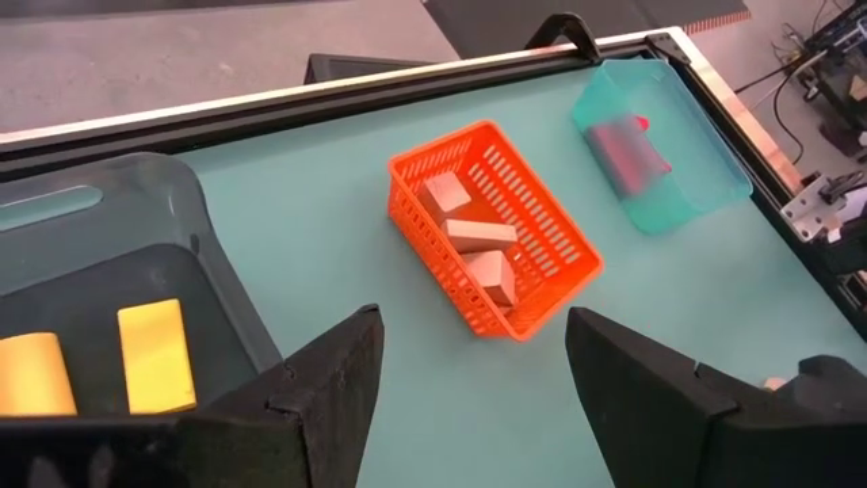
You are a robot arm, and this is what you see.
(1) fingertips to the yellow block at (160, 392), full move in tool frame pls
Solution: 15.7 cm to the left, 9.4 cm down, 9.3 cm forward
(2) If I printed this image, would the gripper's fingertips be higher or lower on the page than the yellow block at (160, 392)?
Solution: Higher
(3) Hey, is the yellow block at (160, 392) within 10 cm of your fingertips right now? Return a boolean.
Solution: False
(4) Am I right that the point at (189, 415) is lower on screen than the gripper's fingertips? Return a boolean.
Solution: True
